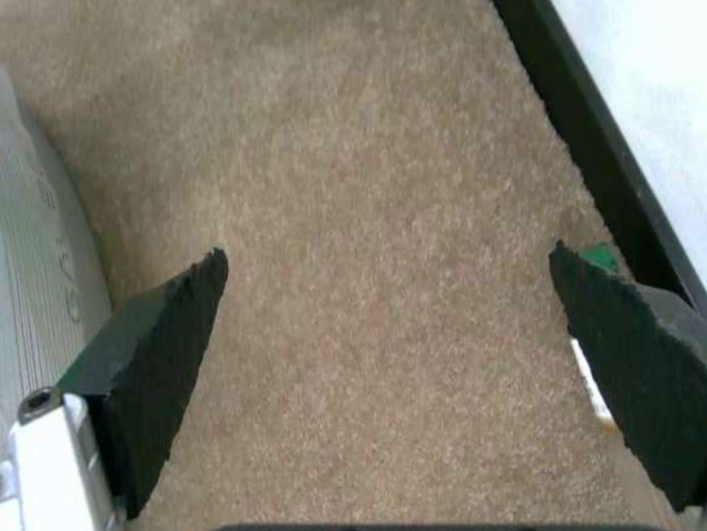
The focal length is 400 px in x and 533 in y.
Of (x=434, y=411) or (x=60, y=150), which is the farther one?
(x=60, y=150)

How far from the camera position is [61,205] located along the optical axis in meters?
0.339

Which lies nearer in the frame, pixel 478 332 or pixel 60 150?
pixel 478 332

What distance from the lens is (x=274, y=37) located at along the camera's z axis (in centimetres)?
41.0

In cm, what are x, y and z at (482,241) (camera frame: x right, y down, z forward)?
(11.3, -1.5, 34.8)

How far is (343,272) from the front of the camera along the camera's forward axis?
14.22 inches

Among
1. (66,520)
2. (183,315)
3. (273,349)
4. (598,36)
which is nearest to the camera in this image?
(66,520)

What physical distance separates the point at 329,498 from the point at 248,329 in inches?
5.18

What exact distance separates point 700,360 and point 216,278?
0.122 meters

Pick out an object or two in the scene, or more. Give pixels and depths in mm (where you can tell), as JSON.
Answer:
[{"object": "bottle", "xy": [600, 257]}, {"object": "black baseboard", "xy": [596, 160], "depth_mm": 315}]

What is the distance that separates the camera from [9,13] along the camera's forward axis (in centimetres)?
44.1

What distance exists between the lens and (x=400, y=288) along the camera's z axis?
35.1 cm

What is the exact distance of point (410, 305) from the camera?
1.141ft

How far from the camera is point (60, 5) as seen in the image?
1.417 ft

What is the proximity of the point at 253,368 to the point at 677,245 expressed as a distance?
0.335 m

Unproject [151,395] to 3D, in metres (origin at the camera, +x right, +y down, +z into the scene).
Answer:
(-0.046, 0.022, 0.092)

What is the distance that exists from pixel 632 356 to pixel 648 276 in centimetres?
26.6

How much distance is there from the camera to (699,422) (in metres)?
0.074
